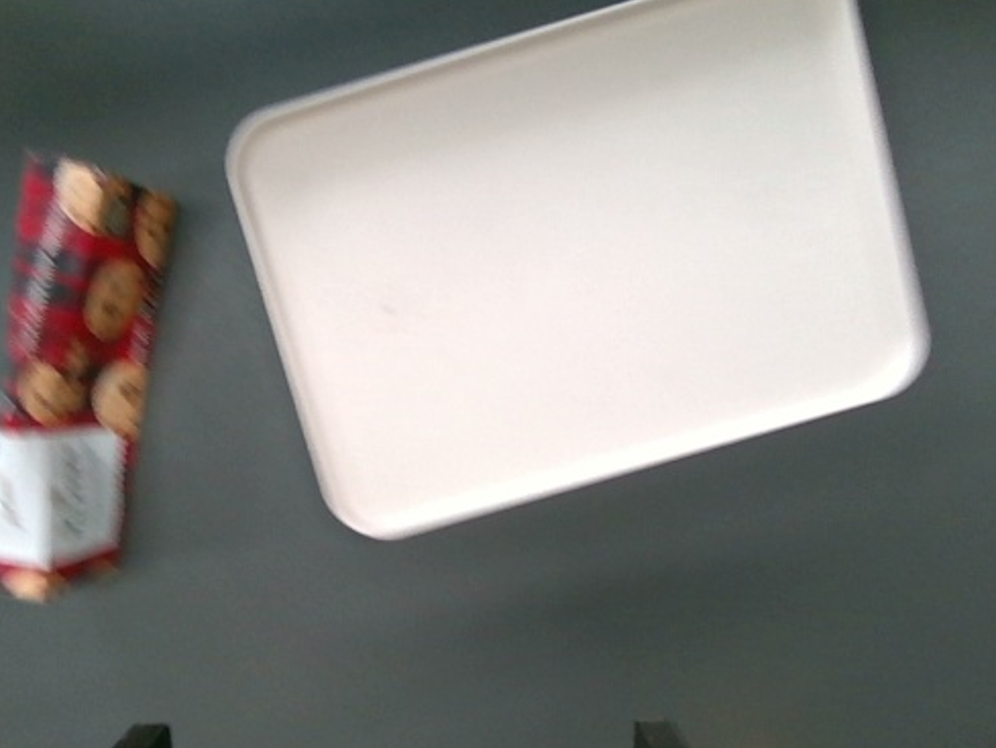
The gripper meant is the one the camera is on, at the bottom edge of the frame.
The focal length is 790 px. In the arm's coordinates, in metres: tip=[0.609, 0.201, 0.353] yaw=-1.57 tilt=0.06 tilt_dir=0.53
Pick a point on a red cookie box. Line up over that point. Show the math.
Red cookie box: at (70, 376)
Going straight down, the gripper lands at: (450, 492)
Gap right in the picture ≈ -0.209 m
Gap up in the picture ≈ 0.077 m
Picture right, in the arm's axes = (cos(yaw), sin(yaw)) = (cos(-1.57), sin(-1.57)) = (0.001, -1.000)
Picture up, in the arm's axes = (-sin(yaw), cos(yaw)) = (1.000, 0.001)
Move = gap right · picture right + gap up · picture up = -0.209 · (0.001, -1.000) + 0.077 · (1.000, 0.001) = (0.077, 0.209) m
Goal = tip + move = (0.609, 0.201) + (0.077, 0.209) = (0.686, 0.410) m
Distance to move = √(0.077² + 0.209²) = 0.223 m
Lined up before moving (within 0.02 m)? 0.223 ≥ 0.02, so no
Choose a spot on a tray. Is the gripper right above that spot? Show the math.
Tray: at (583, 247)
Going straight down, the gripper lands at: (450, 492)
Gap right in the picture ≈ 0.083 m
Gap up in the picture ≈ 0.150 m
Picture right, in the arm's axes = (cos(yaw), sin(yaw)) = (cos(-1.57), sin(-1.57)) = (0.001, -1.000)
Picture up, in the arm's axes = (-sin(yaw), cos(yaw)) = (1.000, 0.001)
Move = gap right · picture right + gap up · picture up = 0.083 · (0.001, -1.000) + 0.150 · (1.000, 0.001) = (0.150, -0.083) m
Goal = tip + move = (0.609, 0.201) + (0.150, -0.083) = (0.759, 0.118) m
Distance to move = √(0.150² + (-0.083)²) = 0.171 m
Lined up (within 0.02 m)? 0.171 ≥ 0.02, so no
